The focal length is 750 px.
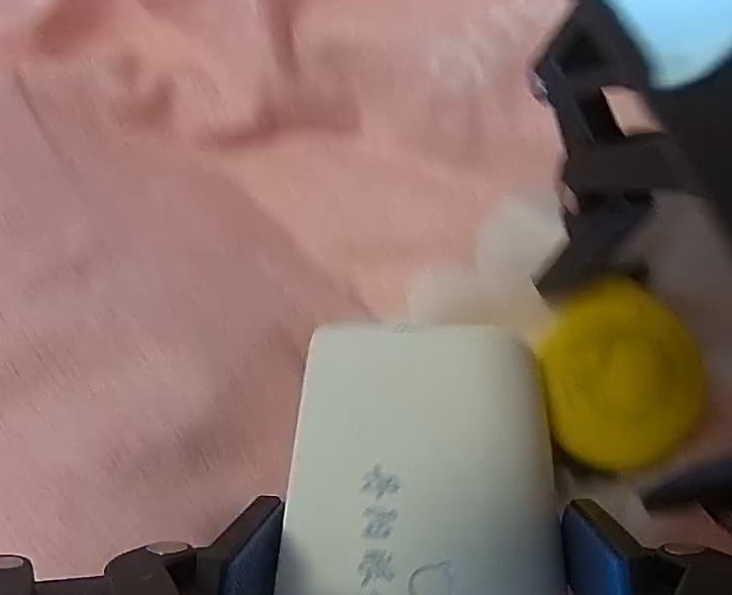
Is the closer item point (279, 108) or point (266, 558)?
point (266, 558)

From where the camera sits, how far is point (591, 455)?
15.6cm

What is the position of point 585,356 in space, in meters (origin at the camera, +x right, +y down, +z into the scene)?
(0.047, 0.012, 0.157)

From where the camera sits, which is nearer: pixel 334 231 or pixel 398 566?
pixel 398 566

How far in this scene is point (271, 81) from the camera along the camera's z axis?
22.7 cm

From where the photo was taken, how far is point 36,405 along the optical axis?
0.177m

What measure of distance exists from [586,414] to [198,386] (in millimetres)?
98

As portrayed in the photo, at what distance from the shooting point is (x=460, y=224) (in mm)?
221

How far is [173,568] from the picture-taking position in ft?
0.326

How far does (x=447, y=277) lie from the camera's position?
218 millimetres

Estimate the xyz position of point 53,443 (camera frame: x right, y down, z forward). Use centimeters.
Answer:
(-7.7, 3.5, 17.2)

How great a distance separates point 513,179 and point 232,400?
0.333 ft

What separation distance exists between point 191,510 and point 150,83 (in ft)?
0.452

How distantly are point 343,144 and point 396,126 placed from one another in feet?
0.056

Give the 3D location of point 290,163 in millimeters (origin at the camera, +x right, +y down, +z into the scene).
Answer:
(-24, -42, 233)

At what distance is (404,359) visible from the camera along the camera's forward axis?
0.152m

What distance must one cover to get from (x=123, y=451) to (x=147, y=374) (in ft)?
0.078

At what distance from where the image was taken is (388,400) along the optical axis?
14.6cm

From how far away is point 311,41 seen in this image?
0.227 meters
